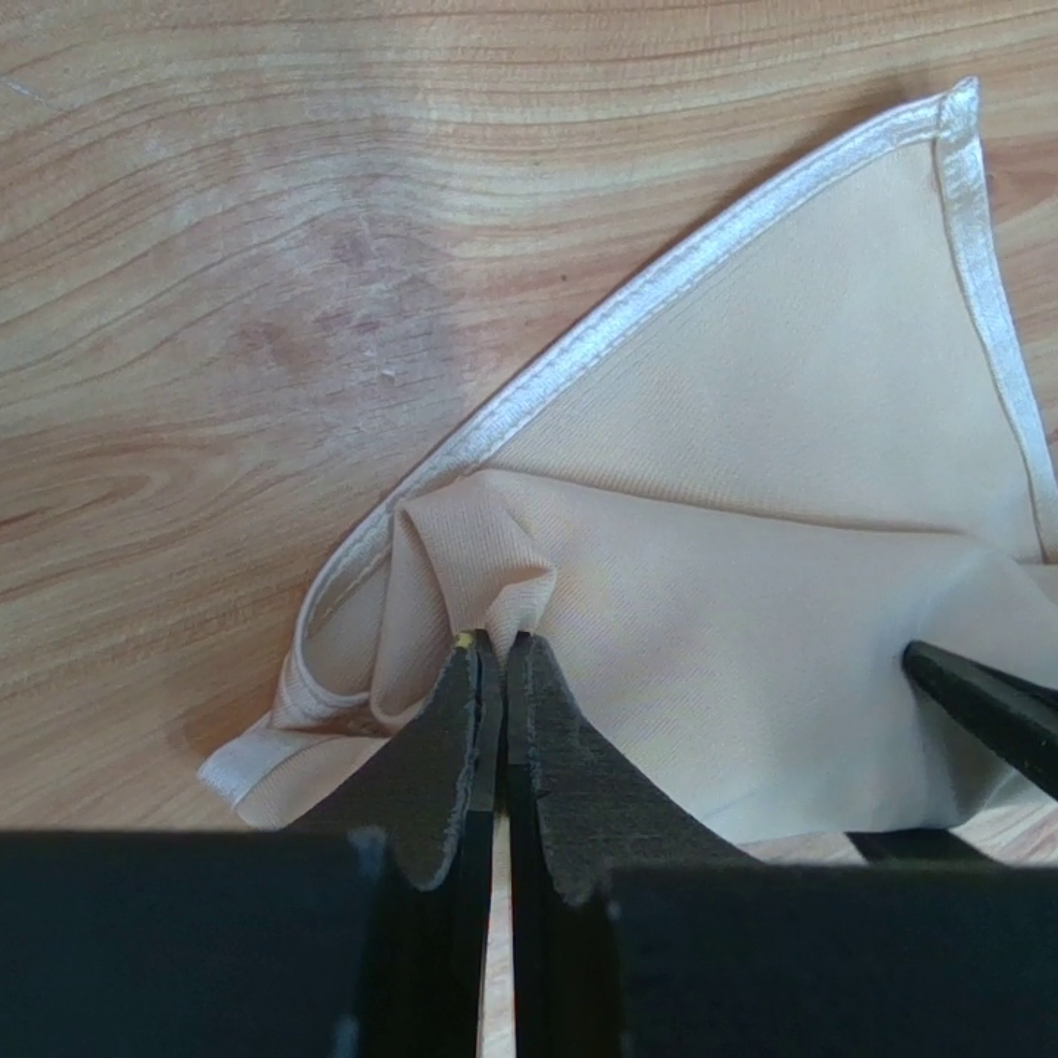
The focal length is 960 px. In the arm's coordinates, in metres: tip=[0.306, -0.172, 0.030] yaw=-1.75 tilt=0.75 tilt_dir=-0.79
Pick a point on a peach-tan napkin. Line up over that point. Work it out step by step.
Peach-tan napkin: pixel (794, 441)
Going straight down, the gripper lands at: (445, 612)
Gap right in the picture ≈ 0.078 m
Gap up in the picture ≈ 0.024 m
Picture right, in the arm's axes = (cos(yaw), sin(yaw)) = (cos(-1.75), sin(-1.75)) = (-0.178, -0.984)
Picture up, in the arm's axes = (-sin(yaw), cos(yaw)) = (0.984, -0.178)
Move = gap right × picture right + gap up × picture up = 0.078 × (-0.178, -0.984) + 0.024 × (0.984, -0.178) = (0.010, -0.081) m
Goal = tip + move = (0.306, -0.172) + (0.010, -0.081) = (0.316, -0.253) m
Distance to move = √(0.010² + (-0.081)²) = 0.082 m
Lined up already (within 0.02 m)? 0.082 ≥ 0.02, so no
